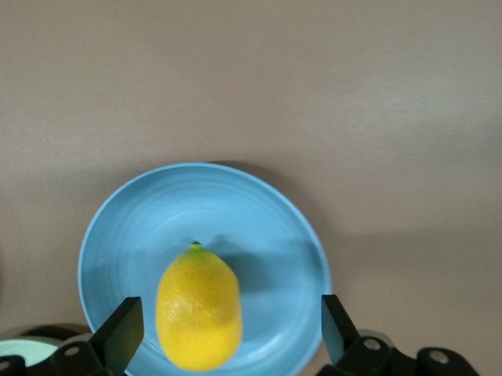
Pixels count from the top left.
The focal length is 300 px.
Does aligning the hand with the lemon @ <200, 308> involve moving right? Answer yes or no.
No

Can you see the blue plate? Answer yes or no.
Yes

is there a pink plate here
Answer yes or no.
No

